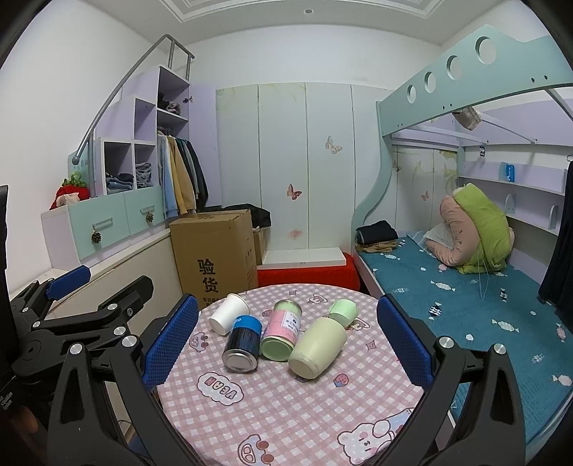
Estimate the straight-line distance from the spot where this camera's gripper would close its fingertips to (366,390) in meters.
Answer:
0.307

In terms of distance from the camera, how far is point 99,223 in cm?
73.8

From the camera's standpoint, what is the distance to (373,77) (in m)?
1.510

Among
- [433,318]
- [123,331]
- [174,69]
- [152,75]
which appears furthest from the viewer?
[174,69]

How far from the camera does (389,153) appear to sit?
1.644m

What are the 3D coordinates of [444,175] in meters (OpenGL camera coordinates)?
(1.505, 0.548, -1.660)

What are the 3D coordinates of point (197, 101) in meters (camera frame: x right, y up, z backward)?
(-0.753, 1.129, -1.539)

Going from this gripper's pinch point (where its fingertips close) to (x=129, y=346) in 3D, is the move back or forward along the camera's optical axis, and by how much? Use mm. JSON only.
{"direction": "back", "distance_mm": 68}

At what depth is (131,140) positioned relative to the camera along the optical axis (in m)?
0.942

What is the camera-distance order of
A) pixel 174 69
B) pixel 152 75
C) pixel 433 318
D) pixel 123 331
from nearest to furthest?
1. pixel 123 331
2. pixel 433 318
3. pixel 152 75
4. pixel 174 69

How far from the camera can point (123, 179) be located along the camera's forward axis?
3.057ft

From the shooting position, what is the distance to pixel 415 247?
161.1 cm

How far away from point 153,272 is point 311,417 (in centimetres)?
107.8

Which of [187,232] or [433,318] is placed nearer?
[433,318]

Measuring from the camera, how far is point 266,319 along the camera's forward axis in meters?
0.519

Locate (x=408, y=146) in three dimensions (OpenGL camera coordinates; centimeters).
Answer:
(107.3, 76.1, -162.6)

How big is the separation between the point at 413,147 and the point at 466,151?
0.640 metres

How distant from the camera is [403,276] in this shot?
3.959ft

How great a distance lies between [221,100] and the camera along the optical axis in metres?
1.615

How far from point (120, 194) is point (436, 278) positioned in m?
1.829

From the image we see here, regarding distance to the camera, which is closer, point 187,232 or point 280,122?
point 187,232

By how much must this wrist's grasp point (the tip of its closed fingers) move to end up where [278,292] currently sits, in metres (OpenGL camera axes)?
(-0.025, -0.140, -0.520)

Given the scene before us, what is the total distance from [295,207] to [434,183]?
4.381ft

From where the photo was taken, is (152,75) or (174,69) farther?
(174,69)

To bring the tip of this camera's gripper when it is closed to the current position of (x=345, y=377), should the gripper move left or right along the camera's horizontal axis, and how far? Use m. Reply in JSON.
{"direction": "right", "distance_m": 0.105}

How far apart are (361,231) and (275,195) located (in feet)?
2.487

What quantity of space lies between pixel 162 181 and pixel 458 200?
6.718 feet
